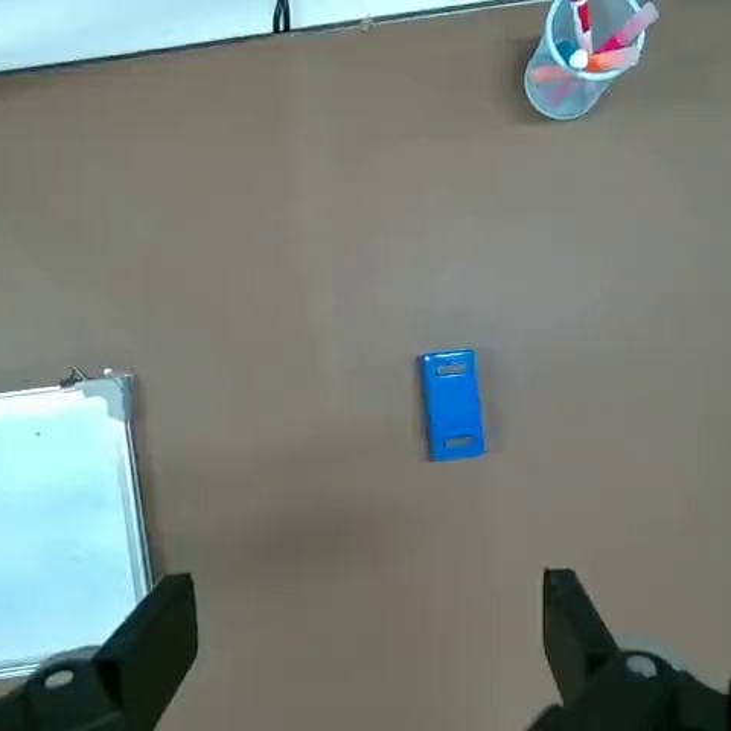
the blue eraser at <451, 389> along-axis offset from the fingertips:
43.6 cm
lateral gap from the gripper to the blue eraser at <451, 389>:
5.1 cm to the right
